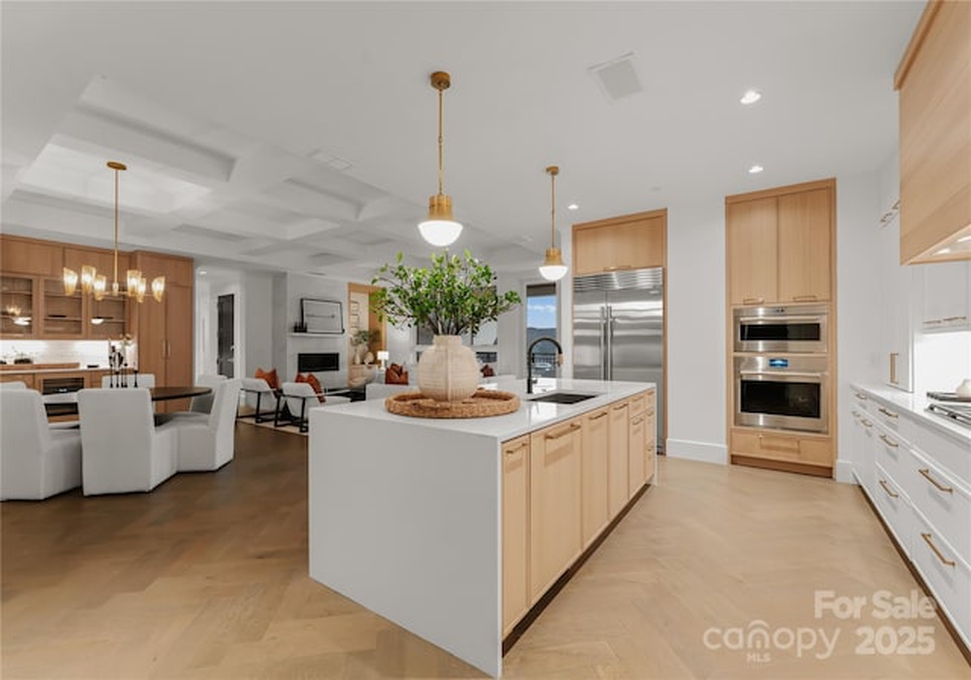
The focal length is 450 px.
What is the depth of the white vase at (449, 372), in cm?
208.8
